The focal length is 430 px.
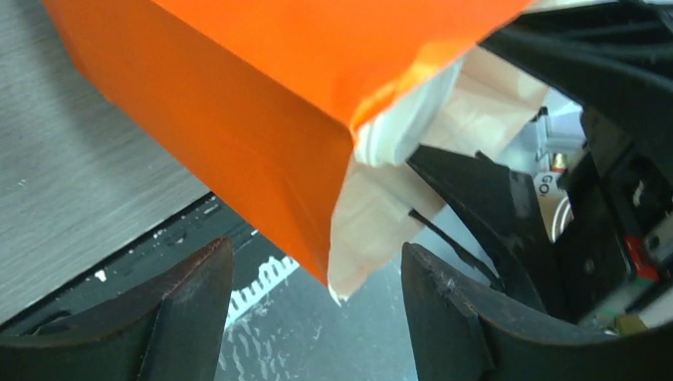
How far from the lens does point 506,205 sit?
0.23 m

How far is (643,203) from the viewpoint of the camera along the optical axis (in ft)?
0.58

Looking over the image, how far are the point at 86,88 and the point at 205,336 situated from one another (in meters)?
0.28

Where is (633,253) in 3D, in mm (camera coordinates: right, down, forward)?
(114, 24, 167)

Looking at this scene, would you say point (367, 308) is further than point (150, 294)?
Yes

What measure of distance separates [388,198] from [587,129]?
4.11 inches

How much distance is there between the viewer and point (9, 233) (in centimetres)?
29.8

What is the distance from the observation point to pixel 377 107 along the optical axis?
0.10 meters

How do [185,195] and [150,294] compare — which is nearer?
[150,294]

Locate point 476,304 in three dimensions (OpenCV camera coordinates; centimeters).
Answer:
(2.7, 2.2, 8.5)

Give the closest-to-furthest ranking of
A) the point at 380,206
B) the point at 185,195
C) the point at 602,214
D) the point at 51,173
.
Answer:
the point at 602,214, the point at 380,206, the point at 51,173, the point at 185,195

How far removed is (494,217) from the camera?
22.2cm

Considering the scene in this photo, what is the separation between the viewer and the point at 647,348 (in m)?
0.04

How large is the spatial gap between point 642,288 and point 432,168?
4.30 inches

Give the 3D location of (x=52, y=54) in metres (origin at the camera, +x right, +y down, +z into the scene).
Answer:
(-0.203, -0.097, 0.298)

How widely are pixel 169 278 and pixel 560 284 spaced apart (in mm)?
177

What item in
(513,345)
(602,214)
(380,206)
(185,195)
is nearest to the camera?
(513,345)

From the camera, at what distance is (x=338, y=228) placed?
0.775 feet

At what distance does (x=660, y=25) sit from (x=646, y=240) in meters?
0.08

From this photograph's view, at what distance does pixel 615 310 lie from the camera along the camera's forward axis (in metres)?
0.17

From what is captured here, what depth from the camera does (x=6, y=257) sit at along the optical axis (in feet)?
0.98

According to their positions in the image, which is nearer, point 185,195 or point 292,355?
point 185,195

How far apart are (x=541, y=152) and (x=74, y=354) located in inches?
35.94
